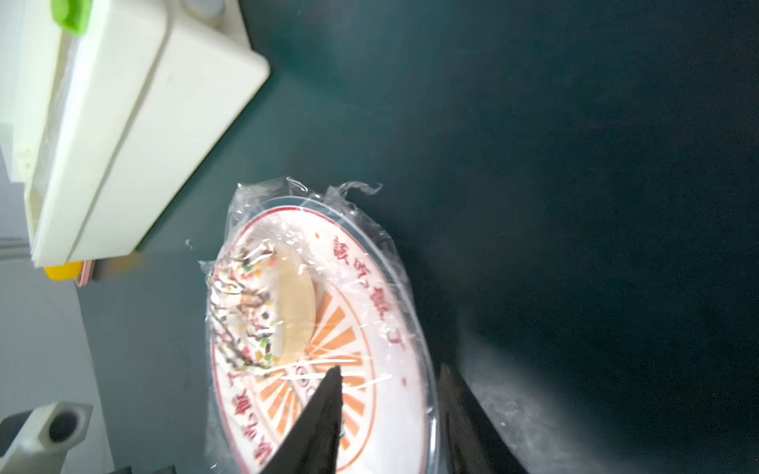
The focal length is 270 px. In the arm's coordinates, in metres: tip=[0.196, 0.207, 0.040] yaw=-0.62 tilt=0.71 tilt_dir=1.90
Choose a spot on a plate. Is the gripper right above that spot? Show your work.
Plate: pixel (386, 328)
Going straight down, the gripper lands at: (416, 366)
Offset right in the picture ~ -0.015 m
Offset up in the picture ~ 0.011 m
Picture right, in the arm's axes = (cos(yaw), sin(yaw)) = (cos(-0.62), sin(-0.62)) = (0.814, -0.581)
Picture up, in the arm's axes = (-sin(yaw), cos(yaw)) = (0.581, 0.814)
Move = offset right * picture right + offset up * picture up = -0.015 * (0.814, -0.581) + 0.011 * (0.581, 0.814) = (-0.006, 0.018) m
New position = tip + move = (0.196, 0.207) + (-0.006, 0.018) = (0.190, 0.225) m
Distance to move = sqrt((-0.006)**2 + 0.018**2) = 0.019 m
Lined up (within 0.02 m)? 0.019 < 0.02, so yes
